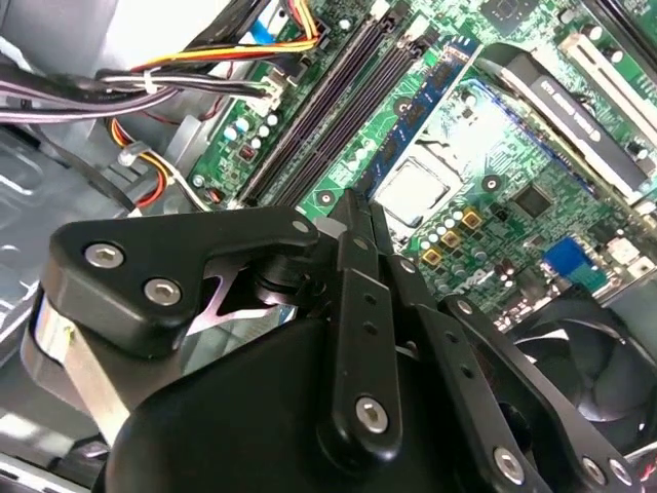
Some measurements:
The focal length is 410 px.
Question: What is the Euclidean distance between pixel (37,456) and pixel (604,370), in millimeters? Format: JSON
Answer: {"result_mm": 280}

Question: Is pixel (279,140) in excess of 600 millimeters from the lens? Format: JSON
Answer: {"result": false}

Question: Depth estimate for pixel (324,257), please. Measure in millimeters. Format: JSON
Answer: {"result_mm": 120}

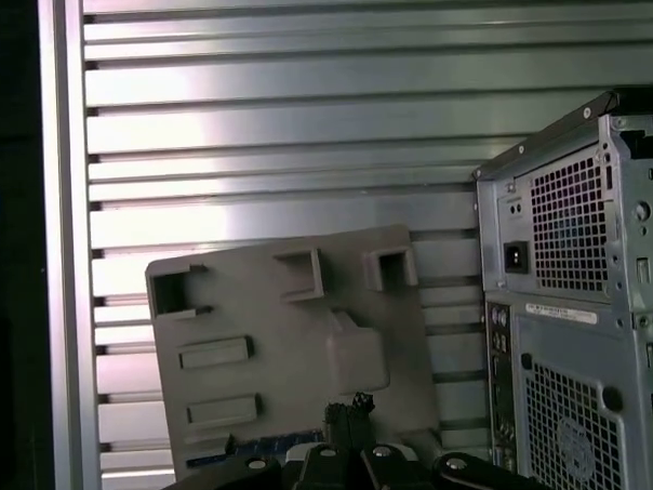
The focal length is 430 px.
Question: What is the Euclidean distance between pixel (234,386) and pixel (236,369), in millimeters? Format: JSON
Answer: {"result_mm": 14}

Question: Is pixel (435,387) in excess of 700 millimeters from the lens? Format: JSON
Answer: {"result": false}

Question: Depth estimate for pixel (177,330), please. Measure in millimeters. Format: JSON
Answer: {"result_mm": 341}

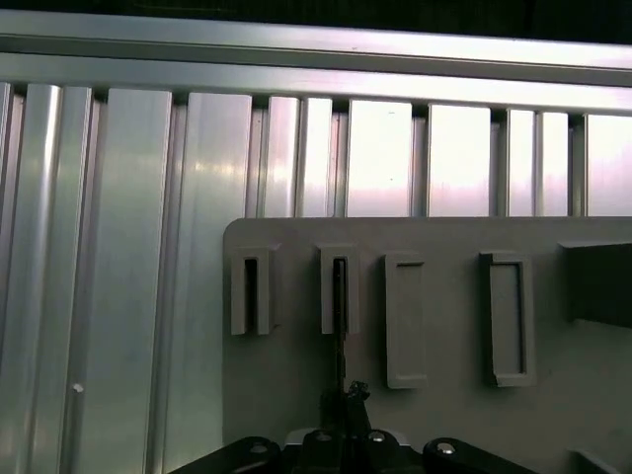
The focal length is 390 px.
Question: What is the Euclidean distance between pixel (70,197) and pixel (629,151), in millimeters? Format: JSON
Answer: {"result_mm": 276}

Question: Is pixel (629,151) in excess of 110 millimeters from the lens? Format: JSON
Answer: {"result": true}

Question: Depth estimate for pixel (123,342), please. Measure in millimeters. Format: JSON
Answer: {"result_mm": 182}

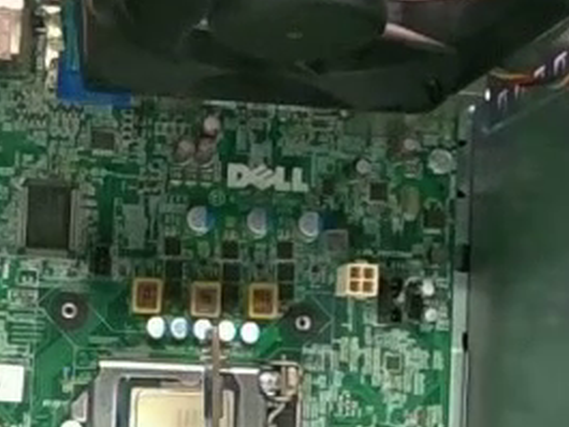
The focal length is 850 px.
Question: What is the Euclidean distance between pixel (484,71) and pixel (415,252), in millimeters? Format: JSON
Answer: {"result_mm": 93}

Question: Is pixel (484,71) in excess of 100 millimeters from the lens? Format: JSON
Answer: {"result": true}

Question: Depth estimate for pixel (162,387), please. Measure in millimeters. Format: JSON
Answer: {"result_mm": 258}

